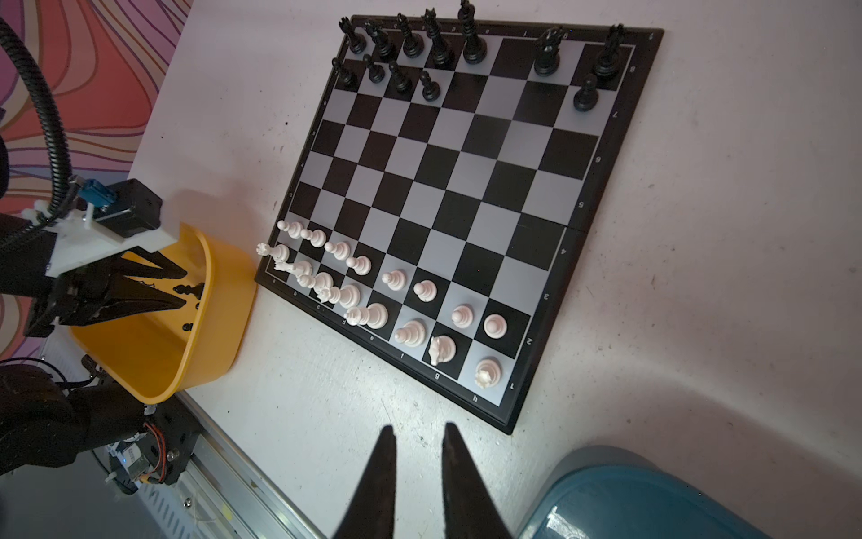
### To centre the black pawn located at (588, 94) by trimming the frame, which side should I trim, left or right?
Left.

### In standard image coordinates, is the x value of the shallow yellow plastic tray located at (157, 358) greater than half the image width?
No.

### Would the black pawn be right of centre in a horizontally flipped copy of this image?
No.

